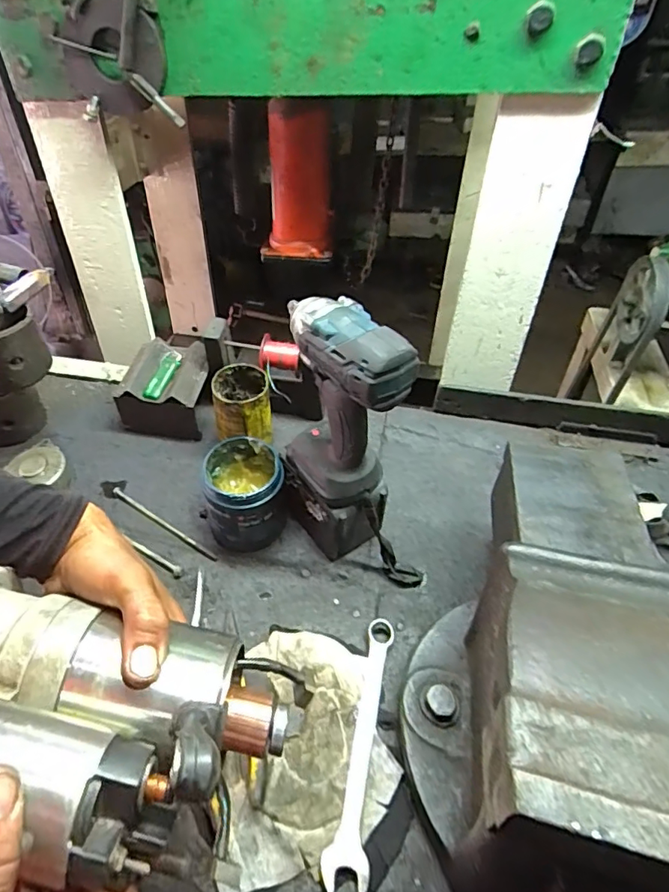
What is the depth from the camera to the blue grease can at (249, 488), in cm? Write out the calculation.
Opposite edges: (244, 436), (244, 553)
Physical size across the line of sight ~ 13.7 cm
Apparent size = 553 - 436 = 117 px
Focal length ~ 510 px
Depth = focal length * physical size / apparent size = 510 * 13.7 / 117 = 59.7 cm
